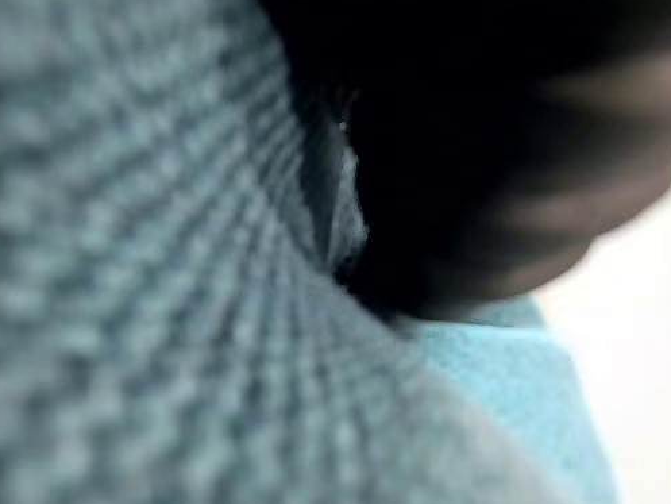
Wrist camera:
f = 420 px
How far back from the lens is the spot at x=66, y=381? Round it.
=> ~0.04 m
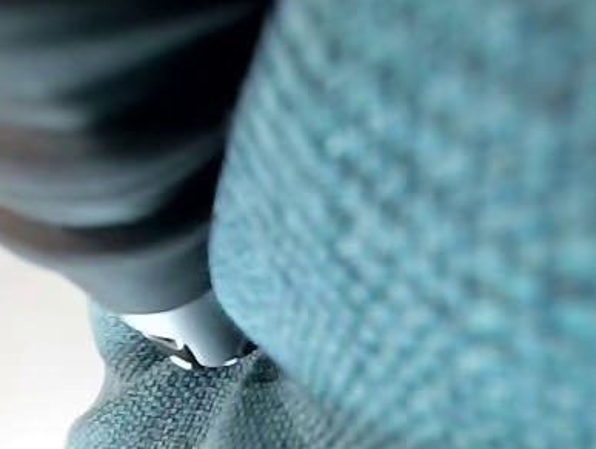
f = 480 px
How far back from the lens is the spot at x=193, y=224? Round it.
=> ~0.07 m
